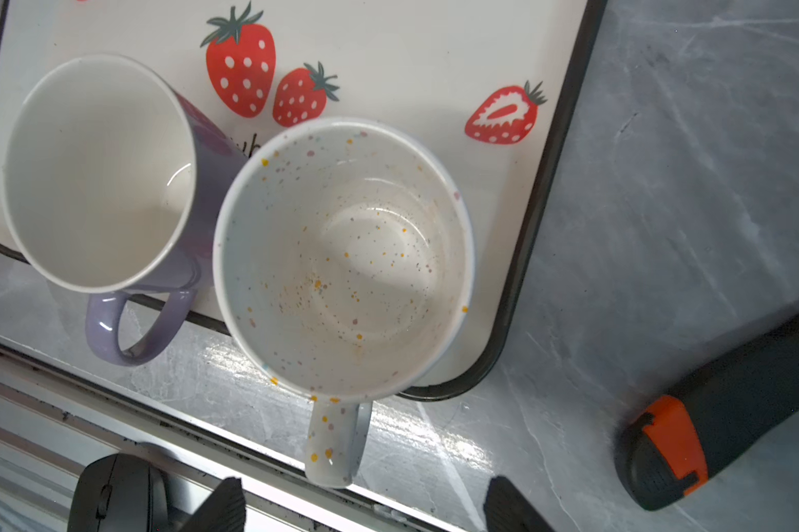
Determine if the end effector, advanced 7cm along its pointing direction, would still be short of the lavender mug at pixel (97, 171). Answer yes or no.

yes

How far off is the mouse at pixel (113, 527) from the fingertips in each gripper direction, in cm? Tell me briefly.

Approximately 15.4cm left, 12.3cm down and 6.8cm forward.

Would a 7cm advance of the TCP along its approach vector fall short of the speckled mug at pixel (342, 255)? Answer yes or no.

yes

